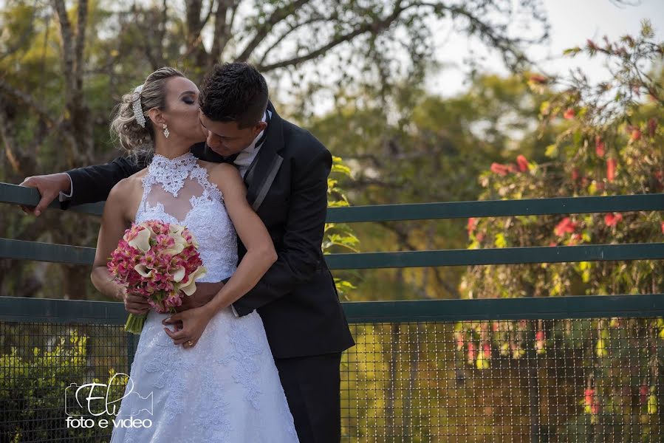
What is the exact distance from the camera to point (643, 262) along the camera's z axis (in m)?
5.80

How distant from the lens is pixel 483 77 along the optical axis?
40.8m

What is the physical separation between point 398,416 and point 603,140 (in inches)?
142

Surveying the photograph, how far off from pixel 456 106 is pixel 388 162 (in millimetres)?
22114

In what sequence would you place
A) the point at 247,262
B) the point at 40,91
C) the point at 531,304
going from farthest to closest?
the point at 40,91 > the point at 531,304 > the point at 247,262

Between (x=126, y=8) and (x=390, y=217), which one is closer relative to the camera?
(x=390, y=217)

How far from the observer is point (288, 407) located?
127 inches

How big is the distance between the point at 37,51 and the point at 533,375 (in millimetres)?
12083

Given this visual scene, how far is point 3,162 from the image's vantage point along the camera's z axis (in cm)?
1182

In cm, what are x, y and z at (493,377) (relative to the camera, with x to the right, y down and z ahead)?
(82, 79, 411)

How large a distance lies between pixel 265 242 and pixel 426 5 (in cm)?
703

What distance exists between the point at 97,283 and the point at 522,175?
4719mm

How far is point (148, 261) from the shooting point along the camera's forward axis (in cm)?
281

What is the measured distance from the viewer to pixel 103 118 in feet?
37.3

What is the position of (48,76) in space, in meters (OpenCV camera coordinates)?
(-4.62, -2.36, 13.28)

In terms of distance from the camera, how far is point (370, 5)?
933 cm

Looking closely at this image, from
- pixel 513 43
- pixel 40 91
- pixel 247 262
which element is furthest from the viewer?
pixel 40 91

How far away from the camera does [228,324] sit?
10.3ft

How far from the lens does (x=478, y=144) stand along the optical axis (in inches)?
1203

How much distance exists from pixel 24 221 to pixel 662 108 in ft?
33.9

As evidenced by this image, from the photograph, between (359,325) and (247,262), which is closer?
(247,262)

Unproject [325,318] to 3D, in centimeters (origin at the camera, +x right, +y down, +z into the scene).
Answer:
(-3, 40, 334)

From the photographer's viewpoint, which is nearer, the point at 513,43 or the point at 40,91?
the point at 513,43
